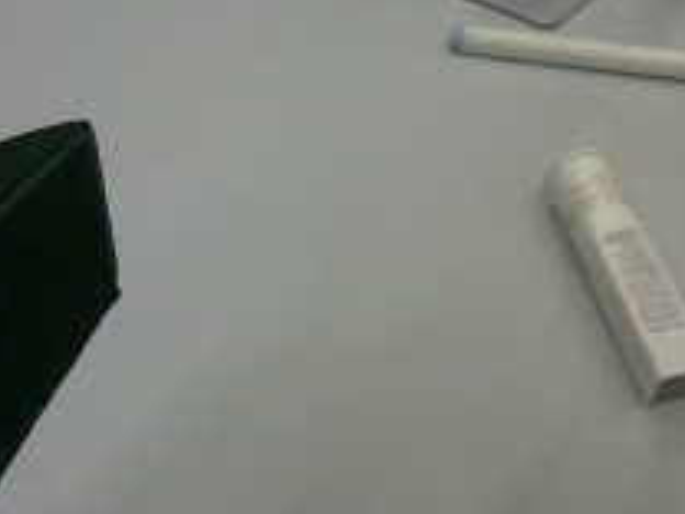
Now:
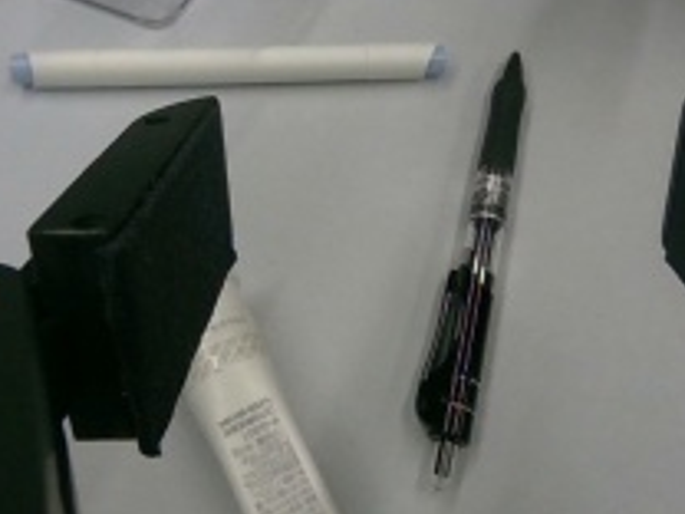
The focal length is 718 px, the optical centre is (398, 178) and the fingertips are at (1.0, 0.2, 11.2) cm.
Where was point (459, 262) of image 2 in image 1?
out of view
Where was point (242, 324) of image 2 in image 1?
[618, 184]
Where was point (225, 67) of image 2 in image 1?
[600, 54]
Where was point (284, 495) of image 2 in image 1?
[648, 286]
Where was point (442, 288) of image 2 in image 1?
out of view
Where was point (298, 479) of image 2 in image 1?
[658, 279]
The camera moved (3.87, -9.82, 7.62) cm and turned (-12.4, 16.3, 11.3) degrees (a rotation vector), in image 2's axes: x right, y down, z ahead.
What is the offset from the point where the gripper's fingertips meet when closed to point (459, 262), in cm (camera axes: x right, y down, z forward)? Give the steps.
Match in image 1: out of view, so can't triangulate
Depth by eye ≈ 21.9 cm
Right of the camera = (x - centre x) · depth / focal length = (459 - 398) · 21.9 / 718 = 1.9 cm
Down from the camera = (y - centre y) · depth / focal length = (262 - 178) · 21.9 / 718 = 2.6 cm
Offset = (right, down, depth) - fingertips = (1.9, 2.6, 21.9) - (1.0, 0.2, 11.2) = (0.9, 2.4, 10.7) cm
Between the fingers? no
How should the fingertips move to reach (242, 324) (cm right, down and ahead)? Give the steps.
Match in image 1: (618, 184)
Lens distortion: small
Corrected for the turn = (618, 184) rotated by (12.4, -16.3, -11.3) degrees = (392, 7)
Shift in y = 7 - 324 = -317 px
Pixels from centre = 7 - 178 = -171 px
Depth = (focal length · move down - pixels from centre · move ahead) / shift = (718 · (-9.82) - (-171) · 7.62) / (-317) = (-7050.76 - (-1303.02)) / (-317) = -5747.74 / (-317) = 18.1 cm
Right of the camera = (x - centre x) · depth / focal length = (242 - 398) · 18.1 / 718 = -3.9 cm
Down from the camera = (y - centre y) · depth / focal length = (324 - 178) · 18.1 / 718 = 3.7 cm
Offset = (right, down, depth) - fingertips = (-3.9, 3.7, 18.1) - (1.0, 0.2, 11.2) = (-4.9, 3.5, 6.9) cm
Between the fingers? no
